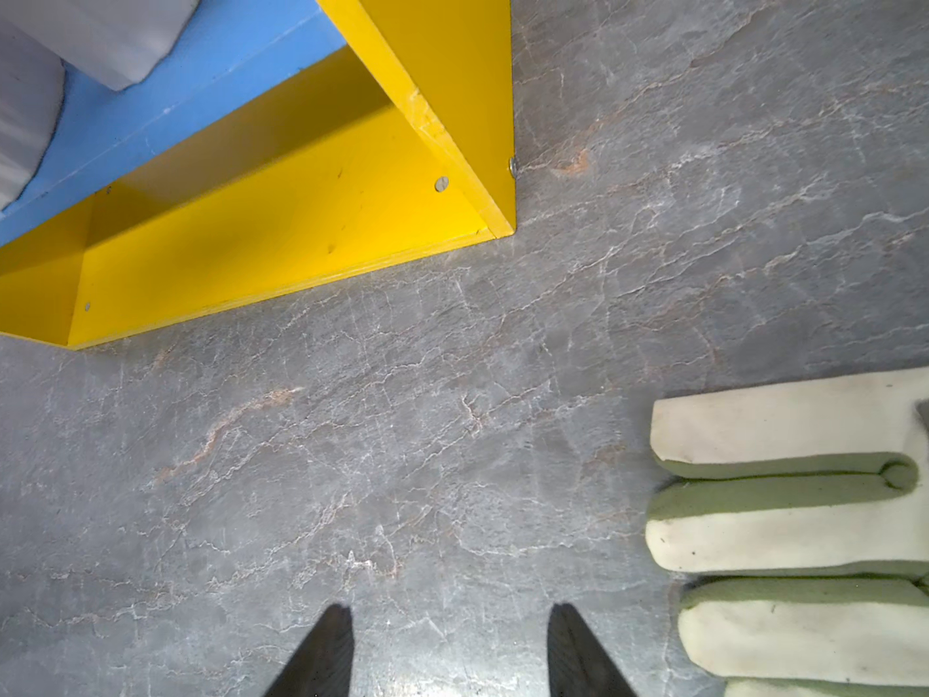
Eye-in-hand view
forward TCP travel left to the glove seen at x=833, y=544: 55 mm
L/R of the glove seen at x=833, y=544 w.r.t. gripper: Right
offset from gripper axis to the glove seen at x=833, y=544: Right by 138 mm, down by 31 mm
